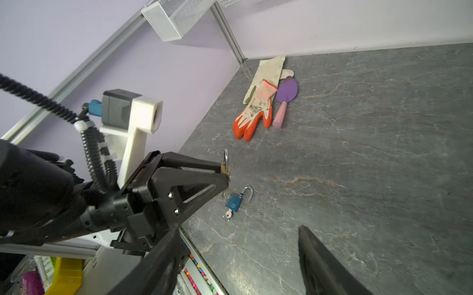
Forward gap along the tool axis between gripper tips and the pink handle? Round it.

approximately 42 centimeters

Operator check: the pink handle left or right of TCP?

right

